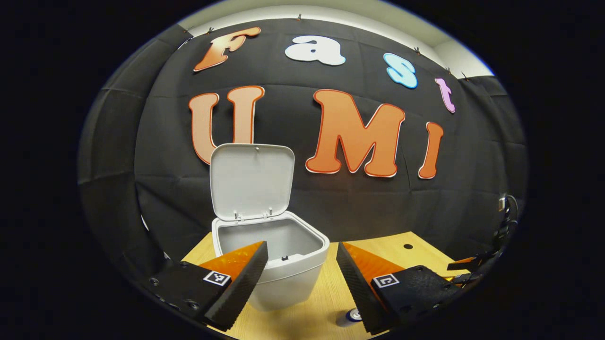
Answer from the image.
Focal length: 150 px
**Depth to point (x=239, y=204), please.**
13.7 inches

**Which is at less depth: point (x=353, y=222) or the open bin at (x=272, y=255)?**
the open bin at (x=272, y=255)

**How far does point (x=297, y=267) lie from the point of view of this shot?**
8.6 inches

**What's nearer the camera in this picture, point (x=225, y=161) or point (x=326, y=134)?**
point (x=225, y=161)

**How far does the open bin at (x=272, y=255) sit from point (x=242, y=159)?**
14.0 inches

